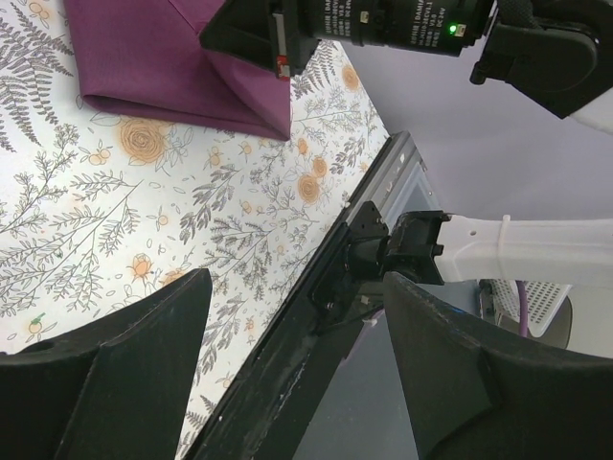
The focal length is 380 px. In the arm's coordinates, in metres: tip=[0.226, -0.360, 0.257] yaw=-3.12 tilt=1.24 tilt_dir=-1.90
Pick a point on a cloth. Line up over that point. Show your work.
Cloth: at (144, 66)
Where the gripper would land: (99, 295)
Error right in the image ~ 0.011 m
Error up in the image ~ 0.213 m
Image right, in the arm's axes = (cos(yaw), sin(yaw)) = (cos(-3.12), sin(-3.12)) = (-1.000, -0.022)
Image up, in the arm's axes = (-sin(yaw), cos(yaw)) = (0.022, -1.000)
Move = error right * image right + error up * image up = 0.011 * (-1.000, -0.022) + 0.213 * (0.022, -1.000) = (-0.006, -0.213) m
Target = tip + move = (0.226, -0.360) + (-0.006, -0.213) = (0.220, -0.573) m
Distance to move = sqrt((-0.006)**2 + (-0.213)**2) = 0.213 m
Already lined up (within 0.02 m)? 0.213 >= 0.02, so no
